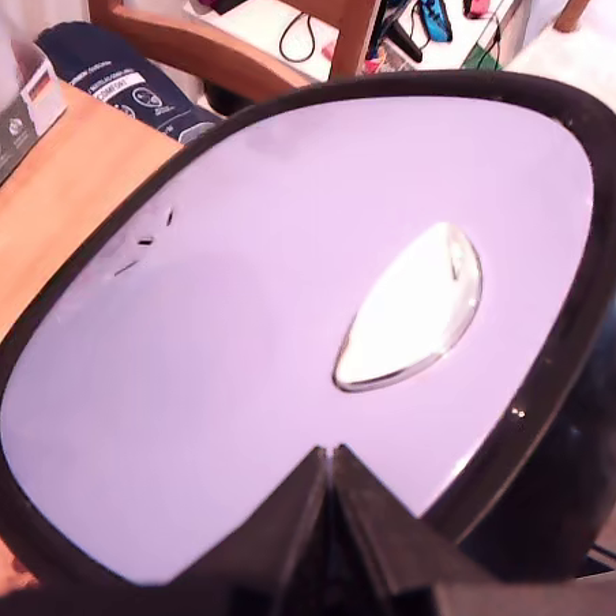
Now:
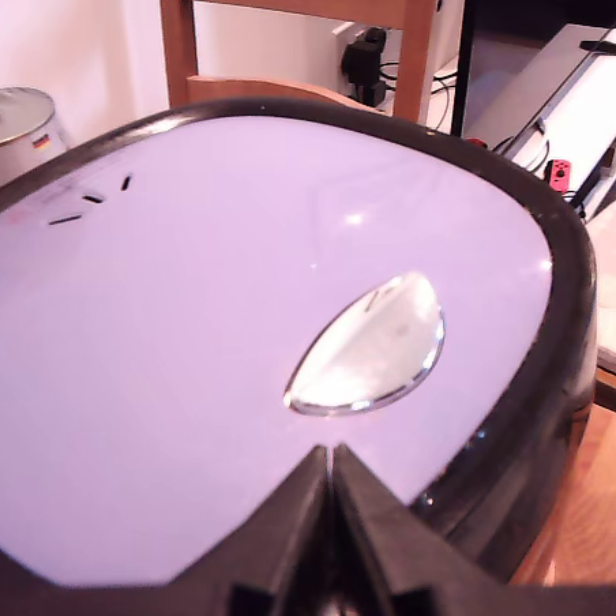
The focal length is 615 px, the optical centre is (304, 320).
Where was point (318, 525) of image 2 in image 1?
on the gripper
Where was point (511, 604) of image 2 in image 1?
on the gripper
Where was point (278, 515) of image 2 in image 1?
on the gripper
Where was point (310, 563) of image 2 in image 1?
on the gripper
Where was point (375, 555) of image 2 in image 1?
on the gripper
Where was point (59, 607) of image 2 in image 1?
on the gripper
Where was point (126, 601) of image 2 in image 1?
on the gripper
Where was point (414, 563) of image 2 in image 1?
on the gripper
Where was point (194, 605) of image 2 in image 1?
on the gripper
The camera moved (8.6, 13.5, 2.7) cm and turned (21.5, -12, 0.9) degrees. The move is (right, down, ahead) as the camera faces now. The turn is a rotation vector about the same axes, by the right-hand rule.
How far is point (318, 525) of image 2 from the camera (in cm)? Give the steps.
Match in image 1: it moves with the camera, so can't triangulate
Estimated depth ≈ 10.6 cm
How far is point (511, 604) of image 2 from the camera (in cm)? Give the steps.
Match in image 1: it moves with the camera, so can't triangulate
Estimated depth ≈ 5.5 cm
